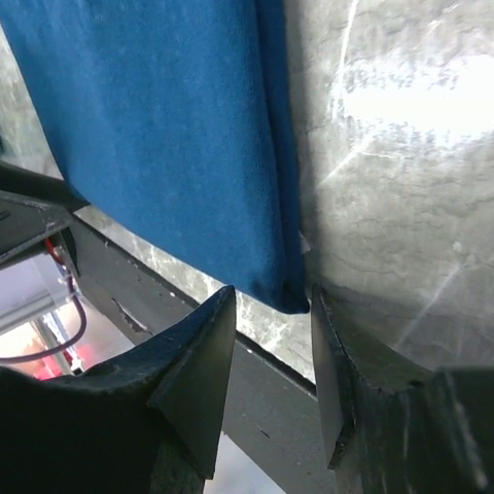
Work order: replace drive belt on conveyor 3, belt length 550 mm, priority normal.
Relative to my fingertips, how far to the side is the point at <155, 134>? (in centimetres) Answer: left 4.9 centimeters
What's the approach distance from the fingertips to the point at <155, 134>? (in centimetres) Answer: 6.0 centimeters
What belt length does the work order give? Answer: The work order gives a belt length of 550 mm.
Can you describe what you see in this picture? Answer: Two dark gripper fingers are at the corner of a piece of blue cloth lying on a scuffed, shiny grey surface with a dark edge, beyond which a cable and some reddish light are visible.
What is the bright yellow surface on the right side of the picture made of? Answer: The surface on the right is grey rather than yellow, and I can't be sure what it is made of, though it looks smooth and scuffed.
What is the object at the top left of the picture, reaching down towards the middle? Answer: It is a piece of blue fabric that looks folded.
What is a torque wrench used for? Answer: A torque wrench is used to tighten a bolt or nut to a set torque.
